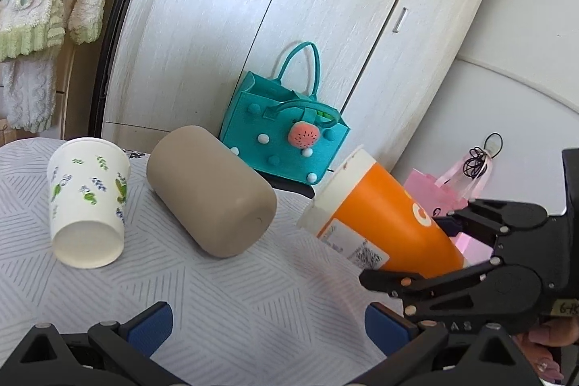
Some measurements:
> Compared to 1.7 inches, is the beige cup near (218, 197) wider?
Yes.
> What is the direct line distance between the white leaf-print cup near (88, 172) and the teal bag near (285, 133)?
They're about 22.6 inches apart.
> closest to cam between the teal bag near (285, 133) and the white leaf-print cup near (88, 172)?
The white leaf-print cup, it seems.
